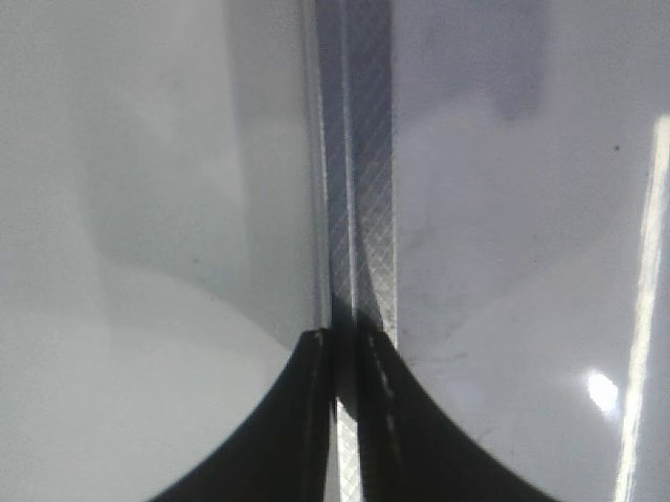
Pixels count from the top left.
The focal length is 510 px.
### How far away does point (250, 319) sit from the point where this was shot? Tell me briefly.
Approximately 116 mm.

### How far away does point (219, 224) sit from the point where this was shot? Tell me briefly.
Approximately 109 mm.

### How far away does point (581, 473) sit from the point where this was shot? Tell me briefly.
Approximately 143 mm.

### How far away does point (214, 385) sit from the point where this was shot? Tell me briefly.
Approximately 119 mm.

### How far away does point (160, 126) sit from the point where this was shot? Tell me briefly.
Approximately 101 mm.

### How far away does point (583, 188) sit from the point where this was shot? Tell me briefly.
Approximately 116 mm.

### Checking: how far is point (155, 140) from my camera right now? Tell me briefly.
Maybe 102 mm.

### Tell me how far it is between point (214, 385) and point (250, 319). Tell me briefly.
18 mm or so.

